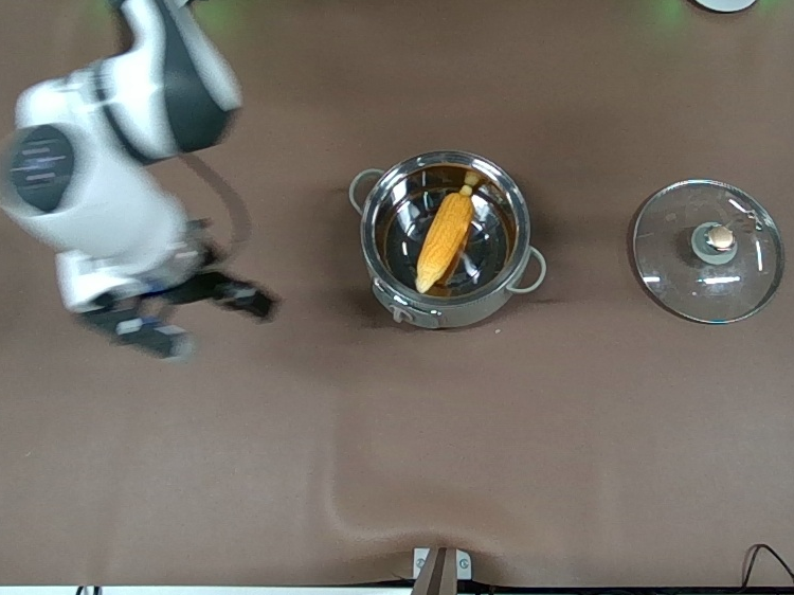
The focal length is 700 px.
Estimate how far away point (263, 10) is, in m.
1.283
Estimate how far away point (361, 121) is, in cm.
119.8
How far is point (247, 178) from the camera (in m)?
1.168
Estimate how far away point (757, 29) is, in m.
1.237
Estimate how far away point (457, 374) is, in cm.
104.5
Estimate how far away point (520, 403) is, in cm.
102.7
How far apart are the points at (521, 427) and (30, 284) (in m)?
0.801
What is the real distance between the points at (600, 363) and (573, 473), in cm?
16.4
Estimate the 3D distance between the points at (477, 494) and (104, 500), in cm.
53.2
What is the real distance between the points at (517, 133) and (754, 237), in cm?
41.4
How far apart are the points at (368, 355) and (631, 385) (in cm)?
39.4
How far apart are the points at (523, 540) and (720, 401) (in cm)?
34.9
